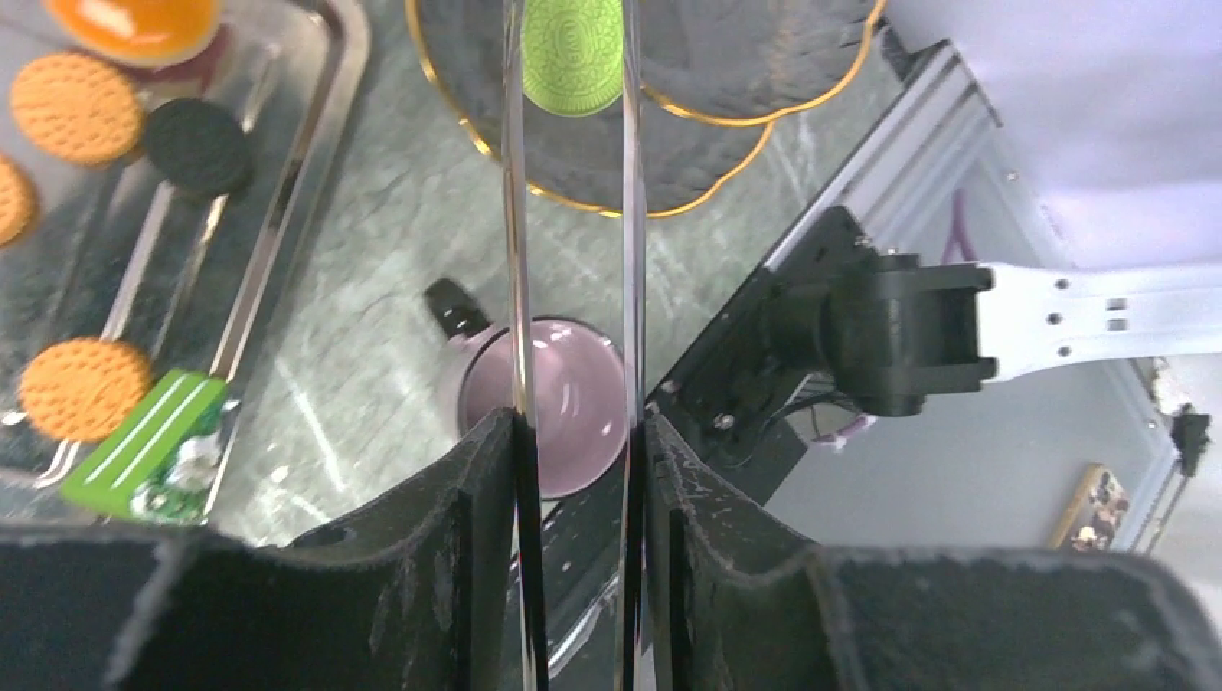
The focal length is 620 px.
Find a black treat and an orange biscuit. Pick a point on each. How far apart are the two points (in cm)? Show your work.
Black treat: pixel (196, 150), depth ≈ 29.8 cm
Orange biscuit: pixel (87, 380), depth ≈ 28.4 cm
Gap in the image plane ≈ 11.8 cm
Depth gap = 29.8 - 28.4 = 1.4 cm
Straight-line distance = √(gap in the image plane² + depth gap²) = √(11.8² + 1.4²) = 11.9 cm
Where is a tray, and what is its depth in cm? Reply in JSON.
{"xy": [150, 267], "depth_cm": 30.3}
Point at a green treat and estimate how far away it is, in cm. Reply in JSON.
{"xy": [176, 413], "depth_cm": 28.9}
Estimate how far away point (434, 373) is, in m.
0.36
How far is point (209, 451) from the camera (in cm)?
29.1
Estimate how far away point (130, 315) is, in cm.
30.0
